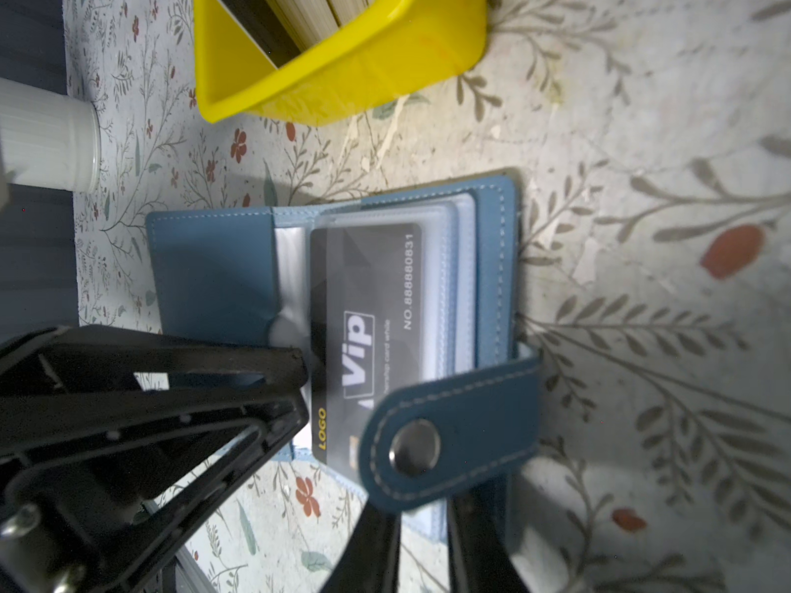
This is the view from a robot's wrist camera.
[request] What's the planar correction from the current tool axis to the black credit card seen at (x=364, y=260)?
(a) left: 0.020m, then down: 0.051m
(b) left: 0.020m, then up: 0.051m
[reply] (b) left: 0.020m, then up: 0.051m
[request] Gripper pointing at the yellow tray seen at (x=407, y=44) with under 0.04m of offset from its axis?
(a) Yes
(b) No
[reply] (b) No
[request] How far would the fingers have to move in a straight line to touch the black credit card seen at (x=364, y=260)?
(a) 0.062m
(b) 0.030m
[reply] (a) 0.062m
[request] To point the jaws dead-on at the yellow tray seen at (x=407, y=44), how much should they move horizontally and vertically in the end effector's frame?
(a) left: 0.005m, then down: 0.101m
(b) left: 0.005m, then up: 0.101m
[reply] (b) left: 0.005m, then up: 0.101m
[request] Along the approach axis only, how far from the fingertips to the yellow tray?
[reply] 0.028m
